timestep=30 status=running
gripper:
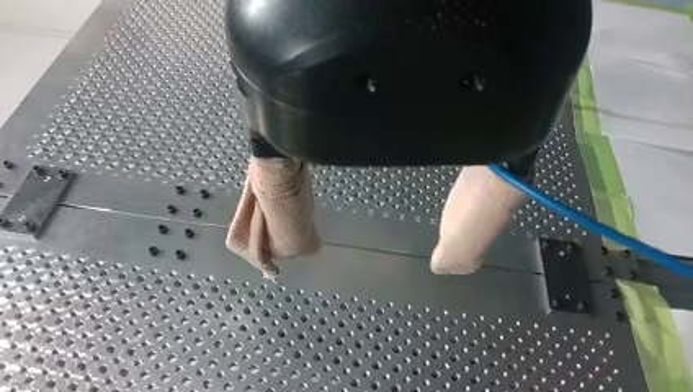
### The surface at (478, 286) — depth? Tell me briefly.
Maybe 567 millimeters.

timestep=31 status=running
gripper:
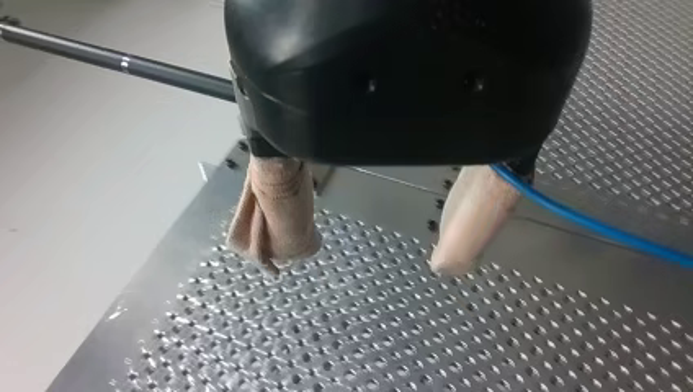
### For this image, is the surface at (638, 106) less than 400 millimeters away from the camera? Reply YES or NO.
NO.

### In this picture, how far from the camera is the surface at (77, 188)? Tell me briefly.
Close to 569 millimeters.

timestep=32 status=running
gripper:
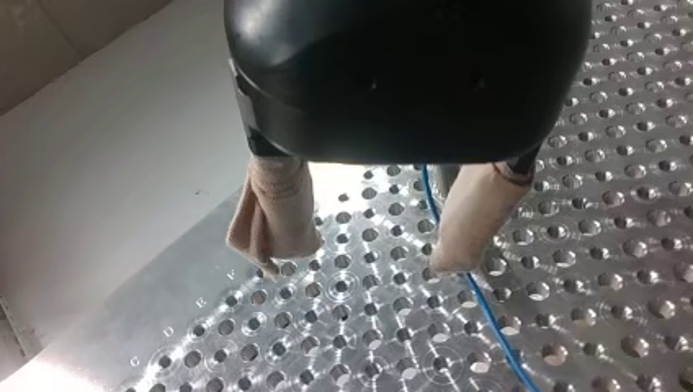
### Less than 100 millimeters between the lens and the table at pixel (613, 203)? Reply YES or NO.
NO.

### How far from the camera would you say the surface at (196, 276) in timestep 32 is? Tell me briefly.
261 millimeters, roughly.

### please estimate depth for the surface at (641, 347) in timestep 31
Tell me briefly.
About 428 millimeters.

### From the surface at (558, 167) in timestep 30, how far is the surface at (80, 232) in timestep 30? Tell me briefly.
Around 616 millimeters.

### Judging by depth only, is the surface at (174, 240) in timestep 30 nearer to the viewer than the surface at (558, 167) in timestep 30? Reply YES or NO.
YES.

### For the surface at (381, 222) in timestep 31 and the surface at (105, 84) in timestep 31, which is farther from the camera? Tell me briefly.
Looks like the surface at (105, 84) in timestep 31.

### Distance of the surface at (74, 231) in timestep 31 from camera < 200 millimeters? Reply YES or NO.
NO.

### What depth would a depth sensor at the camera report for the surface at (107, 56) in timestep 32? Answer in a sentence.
It's roughly 2057 millimeters from the lens.

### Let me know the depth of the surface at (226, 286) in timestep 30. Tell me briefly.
Roughly 536 millimeters from the viewpoint.

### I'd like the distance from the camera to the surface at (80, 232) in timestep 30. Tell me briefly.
Roughly 561 millimeters.

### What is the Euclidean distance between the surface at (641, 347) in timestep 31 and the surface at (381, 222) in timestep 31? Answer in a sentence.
That's roughly 257 millimeters.

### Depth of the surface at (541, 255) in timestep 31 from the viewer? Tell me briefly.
About 486 millimeters from the camera.

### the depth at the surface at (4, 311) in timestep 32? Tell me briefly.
1258 millimeters or so.

